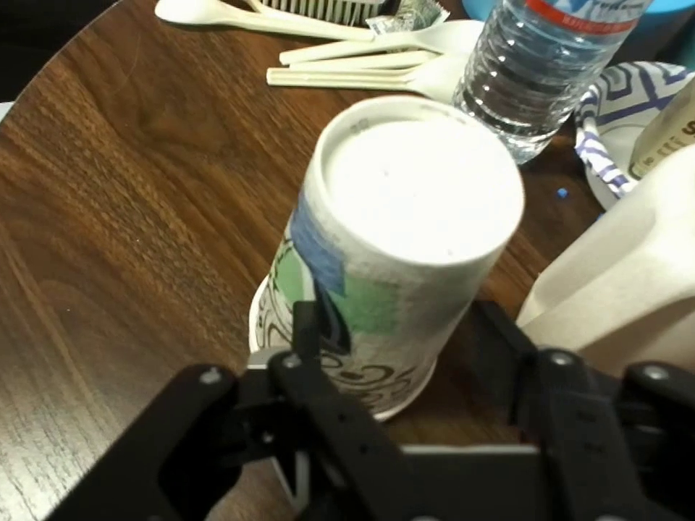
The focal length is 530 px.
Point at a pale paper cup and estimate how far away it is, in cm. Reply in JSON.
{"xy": [405, 219], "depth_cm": 13.2}
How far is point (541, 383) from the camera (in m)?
0.115
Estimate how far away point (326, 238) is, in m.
0.136
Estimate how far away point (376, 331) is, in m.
0.152
